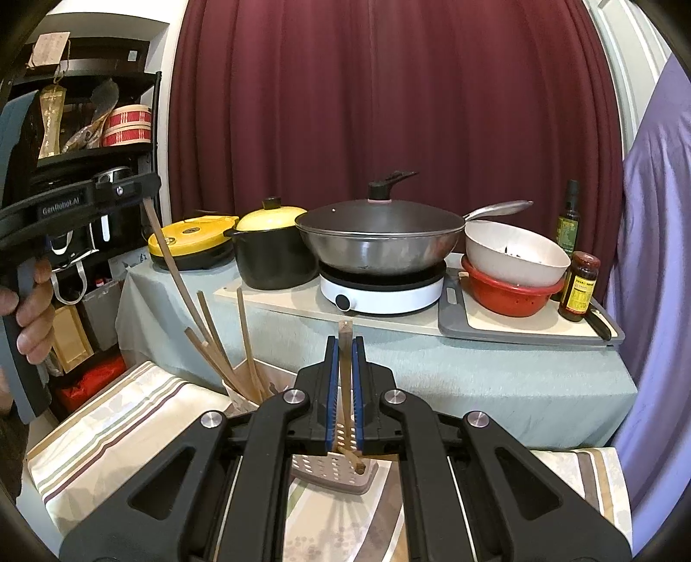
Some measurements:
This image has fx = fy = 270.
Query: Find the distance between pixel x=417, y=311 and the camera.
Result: 48.4 cm.
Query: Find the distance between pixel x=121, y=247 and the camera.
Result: 75.3 cm.
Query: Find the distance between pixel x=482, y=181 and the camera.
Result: 69.8 cm.
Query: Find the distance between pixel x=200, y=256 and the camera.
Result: 64.9 cm.
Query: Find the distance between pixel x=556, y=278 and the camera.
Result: 34.8 cm.
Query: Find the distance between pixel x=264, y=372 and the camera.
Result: 31.8 cm.
